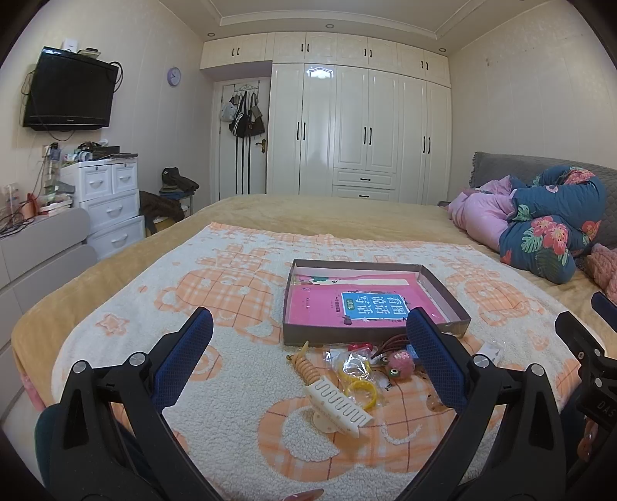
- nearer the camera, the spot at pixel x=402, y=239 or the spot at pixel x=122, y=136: The spot at pixel x=402, y=239
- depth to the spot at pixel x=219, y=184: 3.3 m
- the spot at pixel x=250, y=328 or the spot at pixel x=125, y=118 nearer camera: The spot at pixel x=250, y=328
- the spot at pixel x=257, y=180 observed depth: 3.2 m
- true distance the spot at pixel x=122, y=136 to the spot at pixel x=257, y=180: 2.0 m
